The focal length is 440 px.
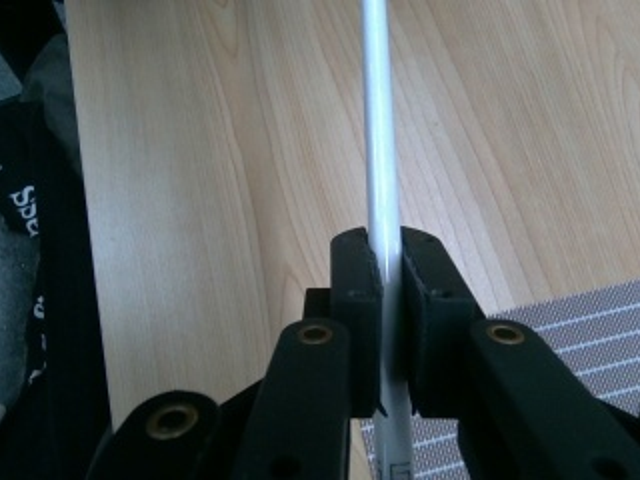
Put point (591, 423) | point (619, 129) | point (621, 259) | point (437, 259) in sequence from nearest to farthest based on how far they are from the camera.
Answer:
point (591, 423) < point (437, 259) < point (621, 259) < point (619, 129)

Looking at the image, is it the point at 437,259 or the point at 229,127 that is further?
the point at 229,127

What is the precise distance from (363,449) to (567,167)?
0.190 metres

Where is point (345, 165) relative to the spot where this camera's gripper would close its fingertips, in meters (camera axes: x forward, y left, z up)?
(0.137, 0.000, 0.049)

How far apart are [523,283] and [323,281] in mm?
106

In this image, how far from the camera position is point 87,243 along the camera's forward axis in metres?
0.292

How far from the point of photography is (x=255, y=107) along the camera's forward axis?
0.262 m

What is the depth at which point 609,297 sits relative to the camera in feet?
0.722

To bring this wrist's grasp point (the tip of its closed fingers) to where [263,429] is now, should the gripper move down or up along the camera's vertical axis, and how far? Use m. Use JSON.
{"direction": "down", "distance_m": 0.017}

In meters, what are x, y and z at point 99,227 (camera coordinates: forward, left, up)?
(0.244, 0.121, 0.007)

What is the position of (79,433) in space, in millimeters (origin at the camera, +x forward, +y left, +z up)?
(254, 137, -110)

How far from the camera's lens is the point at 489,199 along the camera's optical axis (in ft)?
0.783

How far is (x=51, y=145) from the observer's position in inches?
12.85

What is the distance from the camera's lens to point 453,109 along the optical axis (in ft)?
0.839

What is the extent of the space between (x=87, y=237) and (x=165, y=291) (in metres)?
0.099

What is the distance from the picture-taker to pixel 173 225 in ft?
0.795

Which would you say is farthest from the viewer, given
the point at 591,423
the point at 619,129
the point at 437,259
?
the point at 619,129

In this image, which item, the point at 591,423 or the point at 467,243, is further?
the point at 467,243

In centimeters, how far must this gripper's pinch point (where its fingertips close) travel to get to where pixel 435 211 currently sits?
13.7

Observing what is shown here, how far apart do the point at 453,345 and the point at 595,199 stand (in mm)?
211

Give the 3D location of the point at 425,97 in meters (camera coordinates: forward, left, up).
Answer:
(0.259, -0.064, 0.086)

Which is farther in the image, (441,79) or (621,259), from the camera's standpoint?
(441,79)

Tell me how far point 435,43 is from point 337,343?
25.5cm

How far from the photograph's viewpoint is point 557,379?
5.8cm

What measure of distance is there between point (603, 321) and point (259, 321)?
0.178m

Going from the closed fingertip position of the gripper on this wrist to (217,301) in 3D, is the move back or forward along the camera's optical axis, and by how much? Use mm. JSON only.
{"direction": "forward", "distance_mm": 118}

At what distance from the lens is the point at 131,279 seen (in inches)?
9.23
